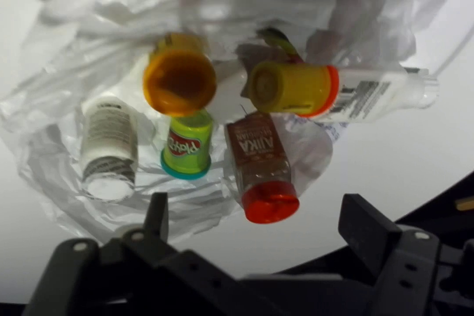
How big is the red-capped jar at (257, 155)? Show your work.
True span ≈ 9.5 cm
Edges: (247, 115), (276, 221)
Apparent span = √((276 - 247)² + (221 - 115)²) = 110 px
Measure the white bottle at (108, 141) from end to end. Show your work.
True span ≈ 9.1 cm
Edges: (108, 96), (108, 202)
Apparent span = 202 - 96 = 106 px
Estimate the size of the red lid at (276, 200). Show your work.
True span ≈ 4.1 cm
Edges: (244, 209), (296, 195)
Apparent span = √((296 - 244)² + (209 - 195)²) = 54 px
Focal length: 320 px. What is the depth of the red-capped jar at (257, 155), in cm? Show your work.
Distance = focal length × true span / apparent span = 320 × 9.5 / 110 = 27.6 cm
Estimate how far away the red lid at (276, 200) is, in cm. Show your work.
Distance = focal length × true span / apparent span = 320 × 4.1 / 54 = 24.3 cm
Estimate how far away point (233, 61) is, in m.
0.260
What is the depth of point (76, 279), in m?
0.091
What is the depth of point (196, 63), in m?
0.209
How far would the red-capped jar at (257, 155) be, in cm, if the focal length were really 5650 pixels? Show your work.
Distance = focal length × true span / apparent span = 5650 × 9.5 / 110 = 488.0 cm
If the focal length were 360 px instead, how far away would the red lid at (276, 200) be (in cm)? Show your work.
Distance = focal length × true span / apparent span = 360 × 4.1 / 54 = 27.3 cm
